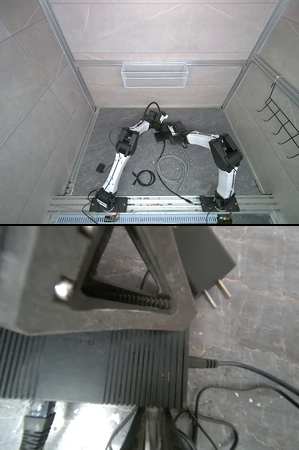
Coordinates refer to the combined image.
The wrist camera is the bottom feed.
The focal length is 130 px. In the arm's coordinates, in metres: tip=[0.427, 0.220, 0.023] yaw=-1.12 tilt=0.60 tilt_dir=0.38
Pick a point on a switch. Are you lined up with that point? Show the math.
Switch: at (98, 365)
Going straight down, the gripper lands at: (153, 410)
Offset right in the picture ≈ -0.033 m
Offset up in the picture ≈ 0.033 m
Picture right, in the arm's axes = (cos(yaw), sin(yaw)) = (cos(-1.12), sin(-1.12)) = (0.436, -0.900)
Picture up, in the arm's axes = (-sin(yaw), cos(yaw)) = (0.900, 0.436)
Move = offset right * picture right + offset up * picture up = -0.033 * (0.436, -0.900) + 0.033 * (0.900, 0.436) = (0.015, 0.044) m
Target = tip + move = (0.427, 0.220) + (0.015, 0.044) = (0.442, 0.264) m
Distance to move = sqrt(0.015^2 + 0.044^2) = 0.046 m
Lined up (within 0.02 m)? 0.046 >= 0.02, so no
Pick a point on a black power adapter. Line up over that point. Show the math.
Black power adapter: at (206, 264)
Going straight down, the gripper lands at: (153, 410)
Offset right in the picture ≈ 0.038 m
Offset up in the picture ≈ 0.099 m
Picture right, in the arm's axes = (cos(yaw), sin(yaw)) = (cos(-1.12), sin(-1.12)) = (0.436, -0.900)
Picture up, in the arm's axes = (-sin(yaw), cos(yaw)) = (0.900, 0.436)
Move = offset right * picture right + offset up * picture up = 0.038 * (0.436, -0.900) + 0.099 * (0.900, 0.436) = (0.106, 0.009) m
Target = tip + move = (0.427, 0.220) + (0.106, 0.009) = (0.533, 0.229) m
Distance to move = sqrt(0.106^2 + 0.009^2) = 0.106 m
Lined up already (within 0.02 m)? 0.106 >= 0.02, so no
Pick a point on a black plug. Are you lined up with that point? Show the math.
Black plug: at (36, 424)
Going straight down, the gripper lands at: (153, 410)
Offset right in the picture ≈ -0.068 m
Offset up in the picture ≈ 0.000 m
Picture right, in the arm's axes = (cos(yaw), sin(yaw)) = (cos(-1.12), sin(-1.12)) = (0.436, -0.900)
Picture up, in the arm's axes = (-sin(yaw), cos(yaw)) = (0.900, 0.436)
Move = offset right * picture right + offset up * picture up = -0.068 * (0.436, -0.900) + 0.000 * (0.900, 0.436) = (-0.030, 0.061) m
Target = tip + move = (0.427, 0.220) + (-0.030, 0.061) = (0.397, 0.281) m
Distance to move = sqrt((-0.030)^2 + 0.061^2) = 0.068 m
Lined up (within 0.02 m)? 0.068 >= 0.02, so no
